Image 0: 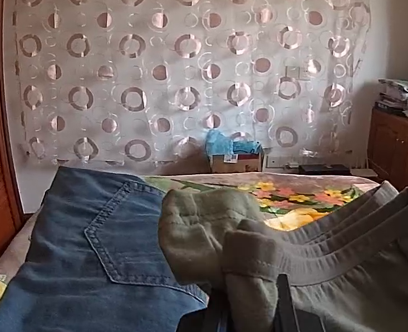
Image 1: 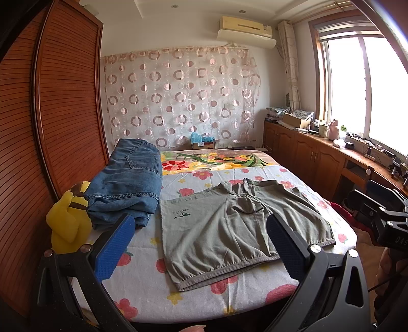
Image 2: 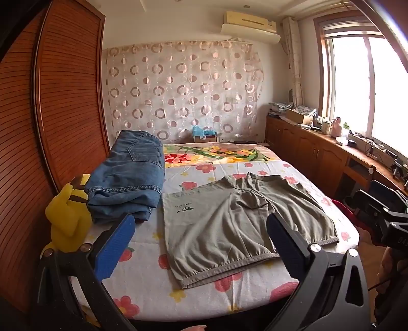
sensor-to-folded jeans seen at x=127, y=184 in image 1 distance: 0.34 meters
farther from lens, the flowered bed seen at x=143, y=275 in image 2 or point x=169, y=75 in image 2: point x=169, y=75 in image 2
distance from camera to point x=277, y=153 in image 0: 2.15 meters
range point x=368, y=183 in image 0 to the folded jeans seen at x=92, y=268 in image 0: 1.48 meters
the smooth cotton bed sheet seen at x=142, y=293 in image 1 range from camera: 0.19 meters
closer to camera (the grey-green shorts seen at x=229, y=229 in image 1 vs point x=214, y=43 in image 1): the grey-green shorts seen at x=229, y=229 in image 1
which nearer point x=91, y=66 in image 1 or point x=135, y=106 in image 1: point x=91, y=66 in image 1
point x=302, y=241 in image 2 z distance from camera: 0.07 meters
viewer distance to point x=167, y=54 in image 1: 1.66 meters
